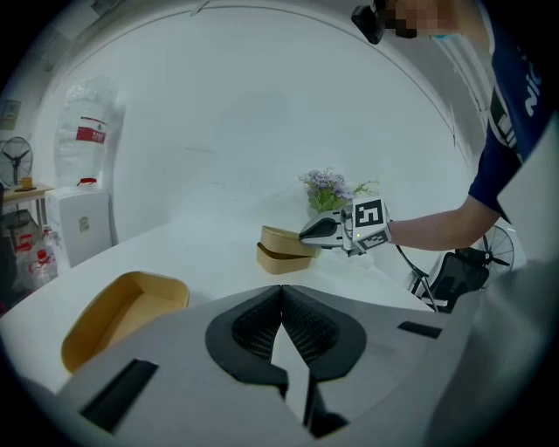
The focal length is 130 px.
Give me the depth of pixel column 188, row 186. Give it in cm. Digits only.

45.2

Say the depth of pixel column 338, row 104. Give it in cm. Digits only.

45.2

Work out how far pixel column 360, row 228 is from the camera's viewpoint. Give it in cm. Digits only.

21.9

the camera and pixel column 382, row 252 more than 100 centimeters apart? Reply YES or NO.

NO

What's the z-distance of pixel column 389, row 155 from the camera? Give it in cm. Digits only.

54.0

From the camera, how far is pixel column 340, row 186? Give it in cm. Digits only.

38.1

How far is pixel column 289, row 210 from me, looking through this camera? Give it in cm. Digits only.

53.1

